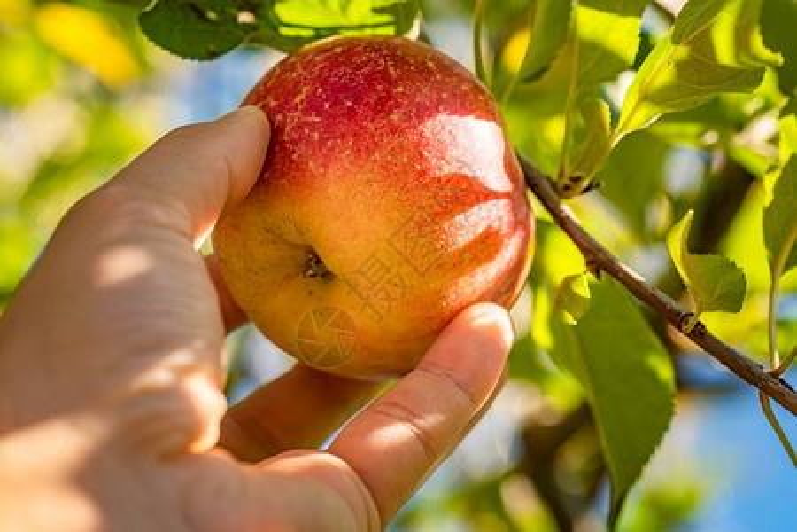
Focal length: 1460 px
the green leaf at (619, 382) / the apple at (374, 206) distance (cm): 9
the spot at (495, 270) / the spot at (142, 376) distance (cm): 9
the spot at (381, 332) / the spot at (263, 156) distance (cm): 5
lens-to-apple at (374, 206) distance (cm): 30
